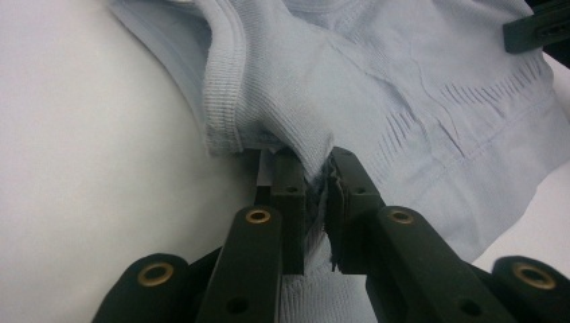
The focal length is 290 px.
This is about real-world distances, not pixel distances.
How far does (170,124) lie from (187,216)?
0.059 m

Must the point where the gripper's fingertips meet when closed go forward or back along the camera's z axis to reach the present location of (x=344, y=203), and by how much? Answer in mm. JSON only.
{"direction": "back", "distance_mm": 32}

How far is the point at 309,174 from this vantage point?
10.1 centimetres

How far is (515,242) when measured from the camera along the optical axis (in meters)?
0.190

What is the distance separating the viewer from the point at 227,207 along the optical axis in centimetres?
15.4

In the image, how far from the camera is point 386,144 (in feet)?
0.595

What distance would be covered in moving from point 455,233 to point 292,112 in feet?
0.443

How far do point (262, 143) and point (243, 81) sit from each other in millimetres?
27

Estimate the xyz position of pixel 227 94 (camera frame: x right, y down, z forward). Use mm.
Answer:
(-21, -25, 107)

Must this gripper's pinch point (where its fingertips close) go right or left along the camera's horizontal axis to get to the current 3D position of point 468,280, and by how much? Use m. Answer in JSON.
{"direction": "right", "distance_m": 0.025}

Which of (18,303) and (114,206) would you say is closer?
(18,303)

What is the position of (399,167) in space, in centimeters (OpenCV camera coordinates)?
(7.1, 0.3, 18.0)

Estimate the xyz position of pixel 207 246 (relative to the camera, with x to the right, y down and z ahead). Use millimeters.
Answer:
(-37, 41, 141)

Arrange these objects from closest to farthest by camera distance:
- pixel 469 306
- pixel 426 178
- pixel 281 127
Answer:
1. pixel 469 306
2. pixel 281 127
3. pixel 426 178

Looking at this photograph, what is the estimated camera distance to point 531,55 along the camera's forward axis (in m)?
0.241

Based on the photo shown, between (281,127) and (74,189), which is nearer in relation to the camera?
(281,127)

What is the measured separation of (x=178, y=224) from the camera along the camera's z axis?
0.470ft

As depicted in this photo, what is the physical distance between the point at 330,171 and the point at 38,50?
0.197 metres

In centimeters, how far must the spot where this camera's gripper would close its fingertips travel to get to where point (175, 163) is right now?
8.4

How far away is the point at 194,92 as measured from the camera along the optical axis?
0.174 meters

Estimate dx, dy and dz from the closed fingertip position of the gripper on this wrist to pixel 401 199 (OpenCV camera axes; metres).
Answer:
(0.058, 0.014, 0.056)

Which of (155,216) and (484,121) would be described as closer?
(155,216)

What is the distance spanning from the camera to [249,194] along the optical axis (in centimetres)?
16.1

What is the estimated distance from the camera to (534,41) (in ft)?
0.729

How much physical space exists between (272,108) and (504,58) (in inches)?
9.44

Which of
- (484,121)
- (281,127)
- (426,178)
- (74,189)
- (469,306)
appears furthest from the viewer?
(484,121)
